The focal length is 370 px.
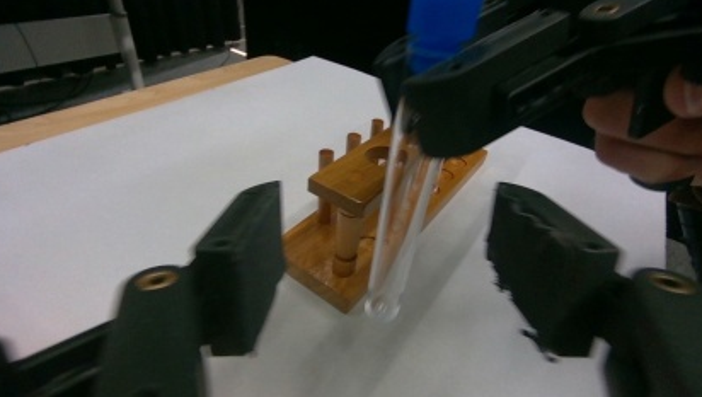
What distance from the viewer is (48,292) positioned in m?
0.22

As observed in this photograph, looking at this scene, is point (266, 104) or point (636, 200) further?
point (266, 104)

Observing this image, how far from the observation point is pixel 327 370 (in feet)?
0.65

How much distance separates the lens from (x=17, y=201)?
0.27 meters

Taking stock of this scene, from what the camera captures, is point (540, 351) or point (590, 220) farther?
point (590, 220)

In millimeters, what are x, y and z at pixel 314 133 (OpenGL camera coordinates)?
(-40, 70, -401)

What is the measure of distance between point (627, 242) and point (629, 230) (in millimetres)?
19

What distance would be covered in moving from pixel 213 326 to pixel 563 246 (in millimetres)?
70

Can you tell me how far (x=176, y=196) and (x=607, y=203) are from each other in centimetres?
39.1

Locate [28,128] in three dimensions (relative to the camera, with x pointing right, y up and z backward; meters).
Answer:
(-0.340, 0.073, -0.388)

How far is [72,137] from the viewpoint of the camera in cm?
34.9

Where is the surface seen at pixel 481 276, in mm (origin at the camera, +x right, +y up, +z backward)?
(92, -56, -262)

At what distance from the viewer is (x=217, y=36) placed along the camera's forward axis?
2.34m

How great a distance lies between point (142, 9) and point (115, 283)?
7.257 ft

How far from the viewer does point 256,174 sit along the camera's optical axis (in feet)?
1.08

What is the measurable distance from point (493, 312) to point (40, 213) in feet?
1.06

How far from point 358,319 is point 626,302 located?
0.18 metres

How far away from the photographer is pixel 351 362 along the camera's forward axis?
0.20 metres

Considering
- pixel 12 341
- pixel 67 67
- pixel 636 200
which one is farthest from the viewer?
pixel 67 67

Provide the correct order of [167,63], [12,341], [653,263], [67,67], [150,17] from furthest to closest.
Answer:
[167,63] → [150,17] → [67,67] → [653,263] → [12,341]

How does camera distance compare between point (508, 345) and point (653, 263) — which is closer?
point (508, 345)

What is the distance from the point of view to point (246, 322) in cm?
7.5

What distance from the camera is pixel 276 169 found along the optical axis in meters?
0.34
